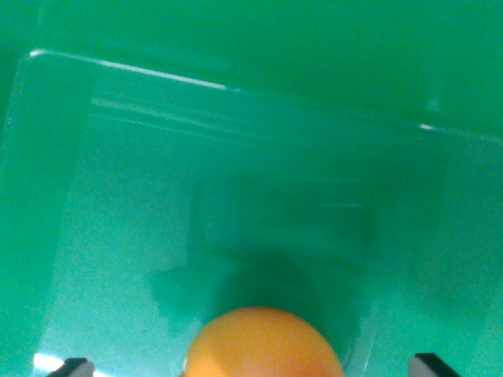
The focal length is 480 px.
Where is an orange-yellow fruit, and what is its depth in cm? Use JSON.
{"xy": [250, 342], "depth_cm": 15.0}
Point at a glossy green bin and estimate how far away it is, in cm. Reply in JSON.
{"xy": [210, 159], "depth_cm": 19.2}
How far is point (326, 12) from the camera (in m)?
0.138
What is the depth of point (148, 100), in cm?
19.2
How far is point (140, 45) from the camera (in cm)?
18.5
